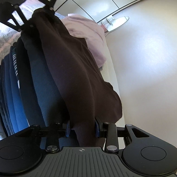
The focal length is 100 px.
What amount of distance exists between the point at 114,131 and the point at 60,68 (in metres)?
0.088

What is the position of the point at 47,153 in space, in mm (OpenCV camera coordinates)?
(-24, 39, 47)

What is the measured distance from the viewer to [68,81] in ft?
0.363

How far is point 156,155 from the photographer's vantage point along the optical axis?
0.135 ft

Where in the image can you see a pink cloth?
(89,32)

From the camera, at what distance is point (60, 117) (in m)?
0.112

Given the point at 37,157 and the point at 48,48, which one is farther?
the point at 48,48

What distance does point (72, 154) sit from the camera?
49 millimetres

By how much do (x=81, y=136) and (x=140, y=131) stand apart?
0.064 metres

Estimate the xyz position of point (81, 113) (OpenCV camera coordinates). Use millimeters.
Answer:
(-7, 27, 108)

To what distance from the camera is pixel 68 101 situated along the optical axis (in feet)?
0.355

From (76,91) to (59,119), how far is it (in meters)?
0.038

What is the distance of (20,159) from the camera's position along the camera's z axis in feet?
0.118

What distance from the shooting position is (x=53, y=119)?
0.111 meters

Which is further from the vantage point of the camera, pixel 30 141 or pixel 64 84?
pixel 64 84

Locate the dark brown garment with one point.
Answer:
[76, 71]

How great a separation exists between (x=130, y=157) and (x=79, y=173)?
2.9 centimetres

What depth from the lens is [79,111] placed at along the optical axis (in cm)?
10.8

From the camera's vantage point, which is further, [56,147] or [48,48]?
[48,48]
